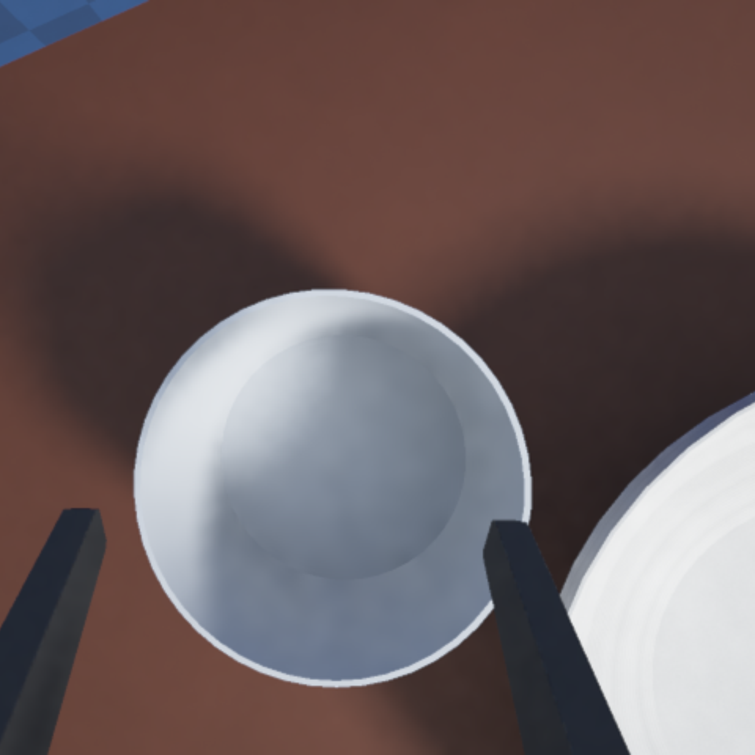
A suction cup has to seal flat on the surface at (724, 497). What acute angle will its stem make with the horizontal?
63 degrees.
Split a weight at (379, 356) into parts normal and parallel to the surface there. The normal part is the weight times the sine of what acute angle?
90 degrees.
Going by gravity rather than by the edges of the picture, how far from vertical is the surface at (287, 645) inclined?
2 degrees.
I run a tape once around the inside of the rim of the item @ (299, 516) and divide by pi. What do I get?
115 mm.
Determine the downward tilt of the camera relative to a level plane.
89 degrees.
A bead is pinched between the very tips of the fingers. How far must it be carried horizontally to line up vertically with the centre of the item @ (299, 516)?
2 mm.
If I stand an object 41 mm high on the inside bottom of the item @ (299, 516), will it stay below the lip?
Yep.
